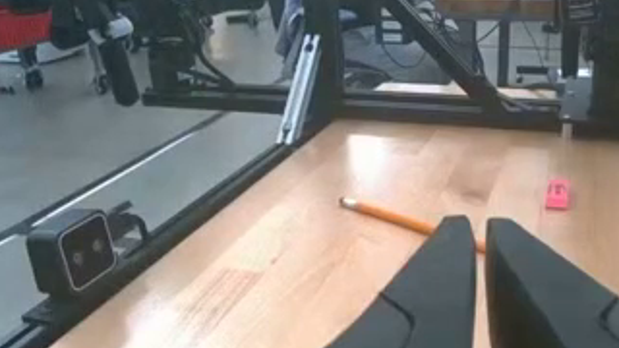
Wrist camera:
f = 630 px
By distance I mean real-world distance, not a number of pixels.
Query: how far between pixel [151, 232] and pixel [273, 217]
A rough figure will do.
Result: Approx. 99 mm.
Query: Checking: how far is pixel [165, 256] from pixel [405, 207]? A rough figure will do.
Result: Approx. 202 mm.
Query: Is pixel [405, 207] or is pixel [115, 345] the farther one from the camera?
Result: Pixel [405, 207].
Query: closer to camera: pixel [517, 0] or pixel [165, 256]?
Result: Pixel [165, 256].
